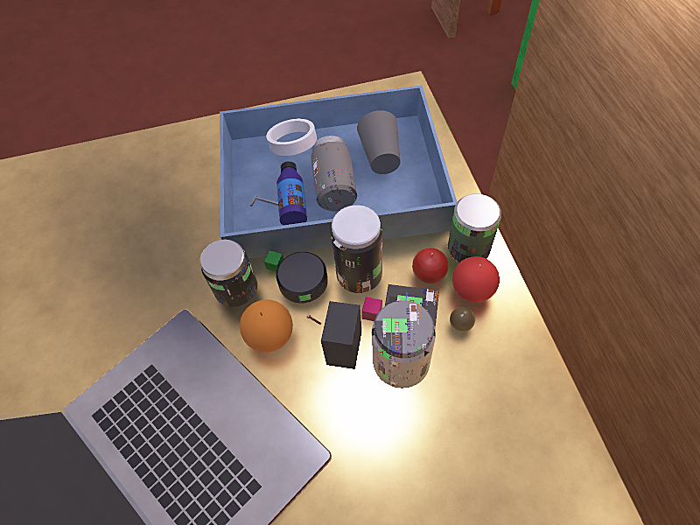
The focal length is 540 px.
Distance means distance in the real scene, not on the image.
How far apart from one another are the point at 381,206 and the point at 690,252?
1.694 ft

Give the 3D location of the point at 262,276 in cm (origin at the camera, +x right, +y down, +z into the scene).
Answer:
(-15.3, 2.4, 94.2)

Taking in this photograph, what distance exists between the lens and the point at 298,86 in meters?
2.28

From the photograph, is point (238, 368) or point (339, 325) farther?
point (238, 368)

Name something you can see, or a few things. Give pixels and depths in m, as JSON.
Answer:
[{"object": "bottle", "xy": [290, 195], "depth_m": 0.966}, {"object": "jar", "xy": [332, 173], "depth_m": 0.955}]

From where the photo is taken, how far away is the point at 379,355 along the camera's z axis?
0.75 m

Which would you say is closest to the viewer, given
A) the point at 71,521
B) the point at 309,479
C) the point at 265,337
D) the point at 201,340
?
the point at 71,521

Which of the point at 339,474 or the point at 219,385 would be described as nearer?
the point at 339,474

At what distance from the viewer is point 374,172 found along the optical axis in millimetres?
1048

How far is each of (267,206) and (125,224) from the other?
0.879 ft

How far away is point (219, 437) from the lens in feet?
2.58

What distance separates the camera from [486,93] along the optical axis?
220.4 centimetres

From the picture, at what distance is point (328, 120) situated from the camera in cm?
110.3

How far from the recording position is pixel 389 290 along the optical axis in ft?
2.89

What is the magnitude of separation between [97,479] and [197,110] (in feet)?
5.84

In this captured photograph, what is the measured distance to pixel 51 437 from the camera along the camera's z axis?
755 mm

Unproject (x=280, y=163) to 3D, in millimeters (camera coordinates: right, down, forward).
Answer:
(-138, -197, 1074)

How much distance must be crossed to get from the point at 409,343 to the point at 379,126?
18.20 inches
